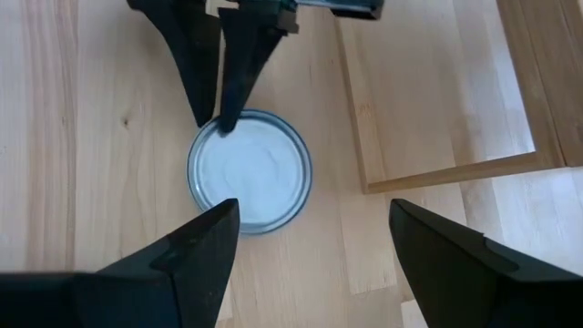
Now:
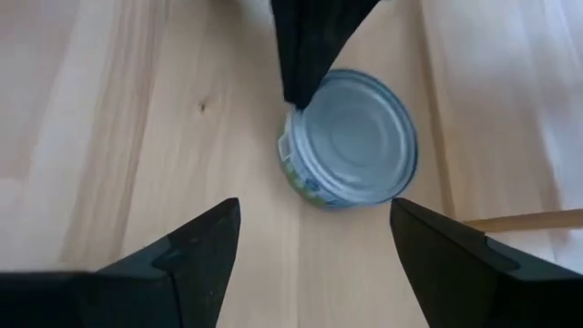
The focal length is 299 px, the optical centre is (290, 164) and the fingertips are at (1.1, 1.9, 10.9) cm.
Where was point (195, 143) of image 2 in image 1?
[124, 155]
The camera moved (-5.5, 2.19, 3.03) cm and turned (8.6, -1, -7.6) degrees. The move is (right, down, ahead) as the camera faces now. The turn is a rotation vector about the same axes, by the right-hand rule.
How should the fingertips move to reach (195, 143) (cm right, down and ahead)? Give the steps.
In image 1: (124, 155)
Lens distortion: small
With the camera's turn undone = (124, 155) rotated by (-8.6, 1, 7.6) degrees = (130, 178)
Parallax in x = 130 - 195 = -65 px
Pixels from centre = 130 - 290 = -160 px
Depth = (focal length × move right - pixels from centre × move ahead) / parallax = (299 × (-5.5) - (-160) × 3.03) / (-65) = (-1644.5 - (-484.8)) / (-65) = -1159.7 / (-65) = 17.8 cm
Right of the camera = (x - centre x) × depth / focal length = (195 - 290) × 17.8 / 299 = -5.7 cm
Down from the camera = (y - centre y) × depth / focal length = (143 - 164) × 17.8 / 299 = -1.3 cm
From the fingertips = (right, down, depth) - fingertips = (-5.7, -1.3, 17.8) - (1.1, 1.9, 10.9) = (-6.8, -3.2, 6.9) cm
Between the fingers? no
